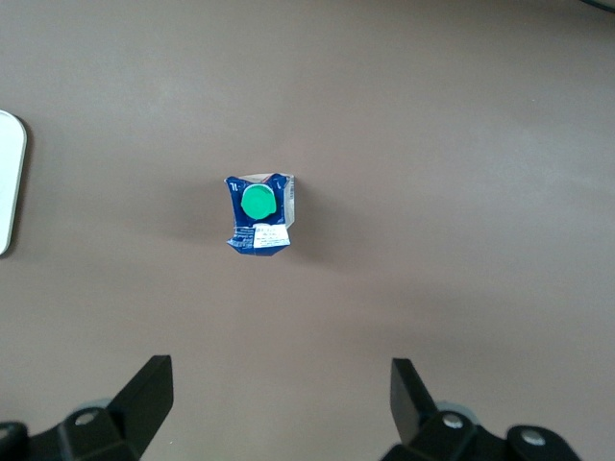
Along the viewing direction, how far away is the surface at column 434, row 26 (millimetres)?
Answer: 519 mm.
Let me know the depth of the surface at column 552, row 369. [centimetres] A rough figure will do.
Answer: 61 cm.
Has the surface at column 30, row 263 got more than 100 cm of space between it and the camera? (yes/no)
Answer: No.
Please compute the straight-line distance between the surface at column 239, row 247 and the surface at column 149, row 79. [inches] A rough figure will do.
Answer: 13 in.
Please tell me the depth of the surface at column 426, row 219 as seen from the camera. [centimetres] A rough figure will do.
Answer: 56 cm.
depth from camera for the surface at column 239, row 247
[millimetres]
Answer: 365 mm.
